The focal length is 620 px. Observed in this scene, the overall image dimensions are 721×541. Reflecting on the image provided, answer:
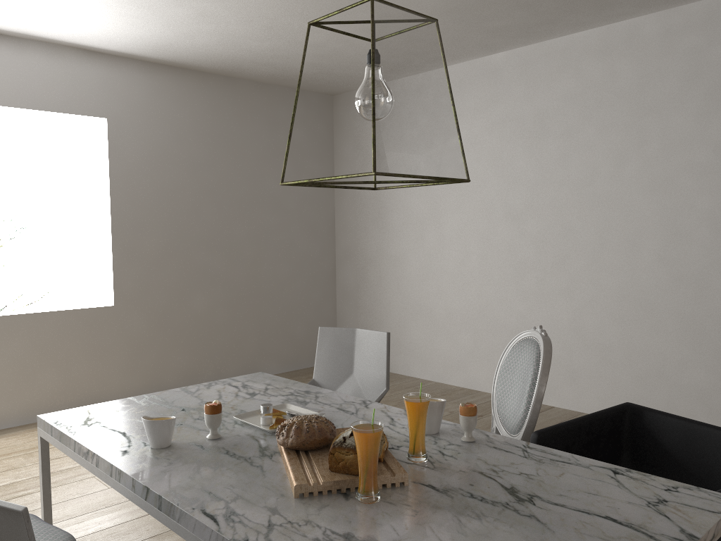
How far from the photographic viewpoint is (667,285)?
11.6 feet

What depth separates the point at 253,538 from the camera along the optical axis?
118 centimetres

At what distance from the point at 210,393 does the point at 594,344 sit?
2566mm

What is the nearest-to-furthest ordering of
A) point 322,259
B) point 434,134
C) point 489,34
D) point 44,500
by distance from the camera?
point 434,134 → point 44,500 → point 489,34 → point 322,259

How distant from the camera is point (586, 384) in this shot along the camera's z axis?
155 inches

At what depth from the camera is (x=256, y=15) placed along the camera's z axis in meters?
3.47

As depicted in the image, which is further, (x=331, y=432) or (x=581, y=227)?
(x=581, y=227)

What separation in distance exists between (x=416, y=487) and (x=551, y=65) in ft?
11.0

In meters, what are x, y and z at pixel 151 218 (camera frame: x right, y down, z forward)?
(-1.48, -0.37, 4.41)

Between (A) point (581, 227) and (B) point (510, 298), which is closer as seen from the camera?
(A) point (581, 227)

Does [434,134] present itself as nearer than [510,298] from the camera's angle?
Yes

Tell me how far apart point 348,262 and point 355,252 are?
13cm

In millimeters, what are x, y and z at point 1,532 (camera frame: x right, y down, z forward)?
(-583, 425, 1012)

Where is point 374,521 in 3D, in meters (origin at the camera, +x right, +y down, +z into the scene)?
(0.03, 0.50, 1.24)

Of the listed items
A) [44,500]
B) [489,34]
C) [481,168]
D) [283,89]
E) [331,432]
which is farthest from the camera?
[283,89]

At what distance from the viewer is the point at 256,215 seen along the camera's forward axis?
5.02 m

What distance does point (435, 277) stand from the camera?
4781 mm

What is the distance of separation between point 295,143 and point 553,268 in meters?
2.41

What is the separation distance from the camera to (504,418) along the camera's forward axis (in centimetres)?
216

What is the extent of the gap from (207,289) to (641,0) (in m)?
3.40

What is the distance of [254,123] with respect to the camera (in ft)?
16.3

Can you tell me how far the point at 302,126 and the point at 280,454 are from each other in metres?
4.07

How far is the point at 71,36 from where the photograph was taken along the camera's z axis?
3.80 metres
